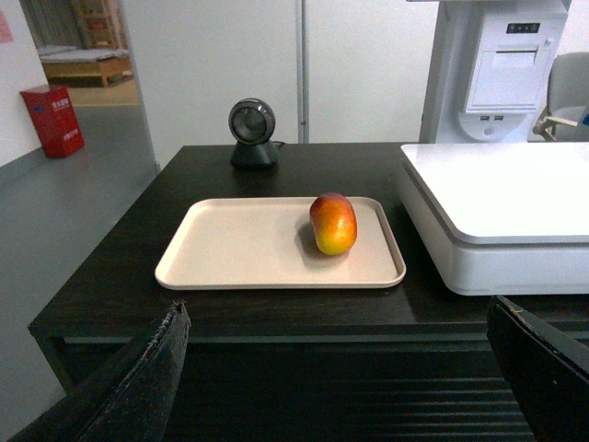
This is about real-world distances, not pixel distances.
What is the distance between point (x=270, y=398) and point (x=306, y=418), measured point to point? Write numbers in words.

Five centimetres.

Would point (x=306, y=418) be more than 20 centimetres from the camera in this shot? (Y/N)

Y.

Estimate the distance from the camera to point (x=388, y=401). Write numbers in words.

Forty-three centimetres.

what is distance of point (x=389, y=210) to the camera
Write numbers in words.

Fifty-nine centimetres.

What depth does the camera see point (x=315, y=288) at? Write numbers in words.

Forty-three centimetres.

am i right that point (x=440, y=319) is further from camera than point (x=199, y=157)
(Y/N)

N.

